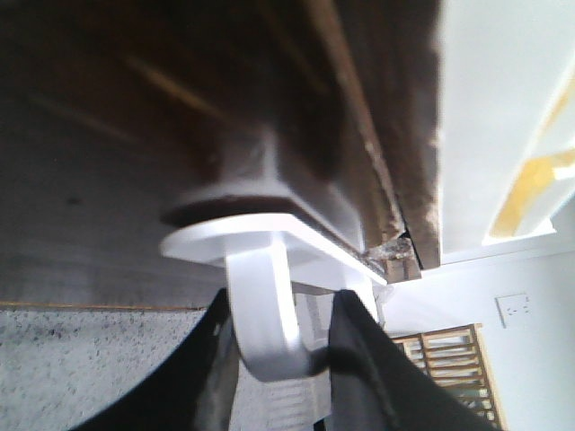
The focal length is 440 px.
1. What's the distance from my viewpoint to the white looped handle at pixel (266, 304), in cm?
Looks like 9.8 cm.
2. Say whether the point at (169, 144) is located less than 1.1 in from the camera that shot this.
no
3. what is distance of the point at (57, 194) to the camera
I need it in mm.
78 mm, roughly.
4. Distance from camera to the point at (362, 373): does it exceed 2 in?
yes
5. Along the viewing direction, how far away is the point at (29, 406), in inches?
Its depth is about 8.5 in.
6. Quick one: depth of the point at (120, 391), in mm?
Roughly 279 mm.
